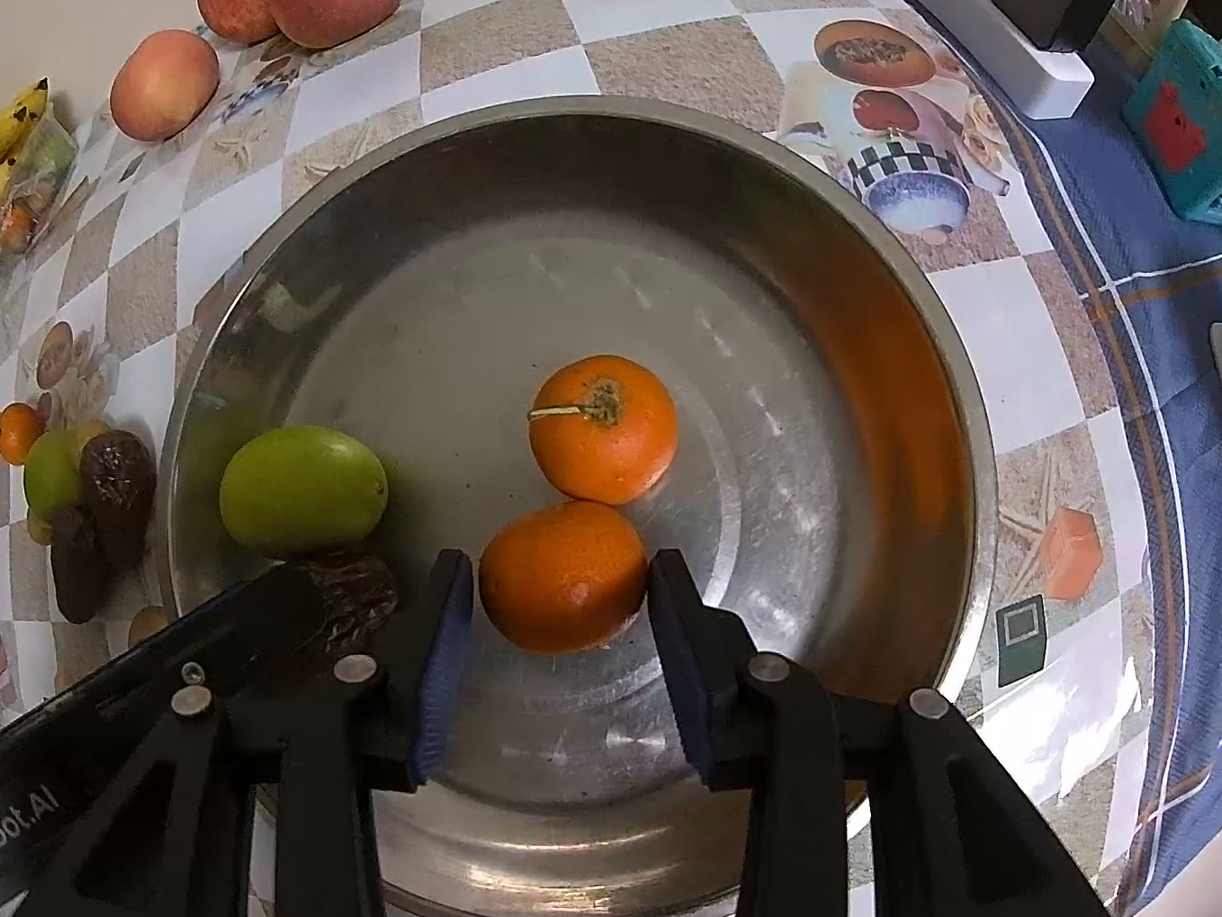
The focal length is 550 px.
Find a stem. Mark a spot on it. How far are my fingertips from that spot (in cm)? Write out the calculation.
Where the fingertips would meet: at (559, 577), depth ≈ 12.9 cm
Stem: at (561, 411), depth ≈ 12.4 cm
Forward = object depth − fingertip depth = 12.4 − 12.9 = -0.5 cm
Right of the fingertips ≈ 0.0 cm
Down from the fingertips ≈ -3.9 cm
Straight-line distance = √(forward² + right² + down²) = √((-0.5)² + 0.0² + (-3.9)²) = 3.9 cm
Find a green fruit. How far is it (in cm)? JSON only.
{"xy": [302, 479], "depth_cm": 13.7}
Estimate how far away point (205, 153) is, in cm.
22.7
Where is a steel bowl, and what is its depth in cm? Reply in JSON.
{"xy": [874, 256], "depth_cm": 11.9}
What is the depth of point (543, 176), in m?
0.16
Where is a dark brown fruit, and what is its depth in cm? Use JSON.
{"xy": [352, 598], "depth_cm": 14.4}
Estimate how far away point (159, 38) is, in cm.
20.1
